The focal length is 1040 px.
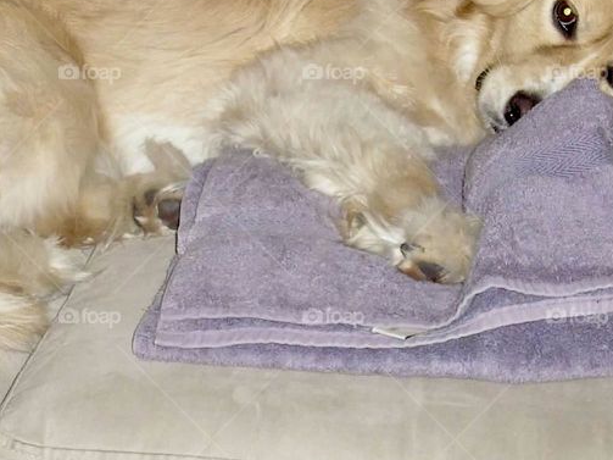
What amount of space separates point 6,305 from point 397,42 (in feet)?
3.64

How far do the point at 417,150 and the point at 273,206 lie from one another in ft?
1.32

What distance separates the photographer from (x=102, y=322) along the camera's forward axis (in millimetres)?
2112

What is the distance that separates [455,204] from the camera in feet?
7.61

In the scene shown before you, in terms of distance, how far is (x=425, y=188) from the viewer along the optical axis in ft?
7.55

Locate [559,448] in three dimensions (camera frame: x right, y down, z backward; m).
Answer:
(0.43, 0.36, -1.79)

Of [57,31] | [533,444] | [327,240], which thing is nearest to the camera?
[533,444]

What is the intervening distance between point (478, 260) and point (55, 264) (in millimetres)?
1010

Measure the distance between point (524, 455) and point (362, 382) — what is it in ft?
1.04

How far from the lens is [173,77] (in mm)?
2650

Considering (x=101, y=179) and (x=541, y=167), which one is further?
(x=101, y=179)

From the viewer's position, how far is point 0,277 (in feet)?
7.43

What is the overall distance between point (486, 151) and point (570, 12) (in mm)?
460

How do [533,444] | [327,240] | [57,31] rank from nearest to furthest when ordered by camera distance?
[533,444] → [327,240] → [57,31]

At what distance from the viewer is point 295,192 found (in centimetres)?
229

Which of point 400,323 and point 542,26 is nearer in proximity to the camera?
point 400,323

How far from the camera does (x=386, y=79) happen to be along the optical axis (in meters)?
2.54

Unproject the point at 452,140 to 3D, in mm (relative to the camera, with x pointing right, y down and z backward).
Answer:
(364, -221, -2587)

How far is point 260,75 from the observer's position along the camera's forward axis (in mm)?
2525

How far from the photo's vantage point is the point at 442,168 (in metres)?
2.47

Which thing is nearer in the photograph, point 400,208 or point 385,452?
point 385,452

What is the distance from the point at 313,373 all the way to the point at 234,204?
42 cm

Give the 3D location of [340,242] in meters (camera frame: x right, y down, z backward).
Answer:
(0.07, 0.03, -2.22)
